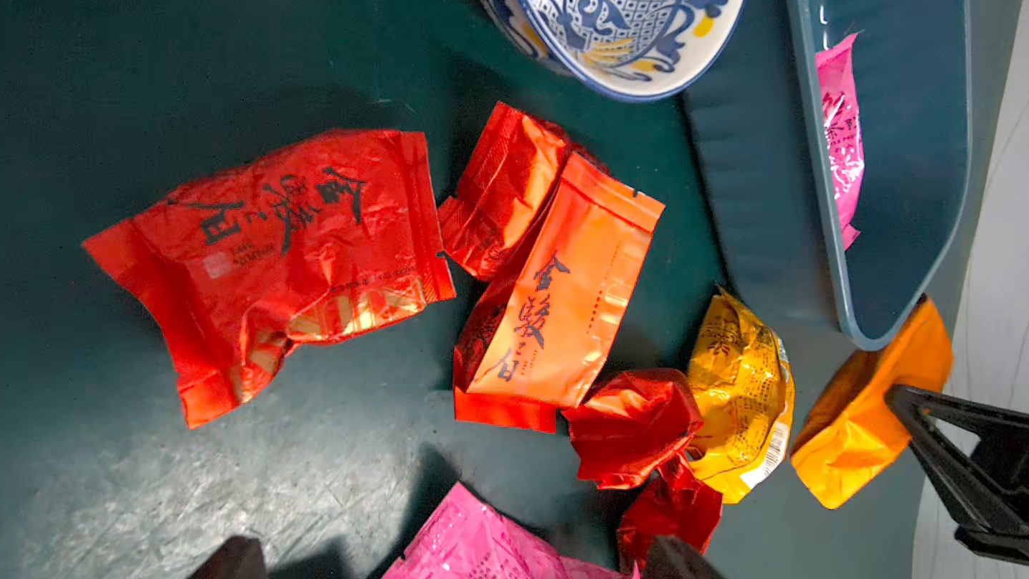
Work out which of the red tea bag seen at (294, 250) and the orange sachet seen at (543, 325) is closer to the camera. The red tea bag.
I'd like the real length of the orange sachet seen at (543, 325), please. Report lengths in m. 0.098 meters.
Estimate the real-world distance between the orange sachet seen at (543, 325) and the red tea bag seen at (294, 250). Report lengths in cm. 8.9 centimeters.
